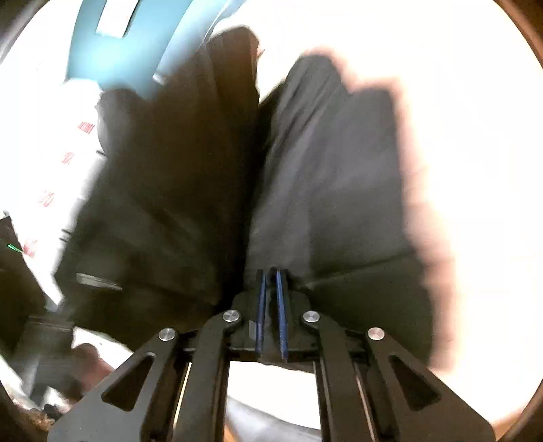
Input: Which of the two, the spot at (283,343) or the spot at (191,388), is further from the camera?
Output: spot at (283,343)
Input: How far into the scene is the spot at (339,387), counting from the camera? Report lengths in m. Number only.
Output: 0.047
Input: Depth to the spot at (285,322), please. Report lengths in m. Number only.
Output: 0.082
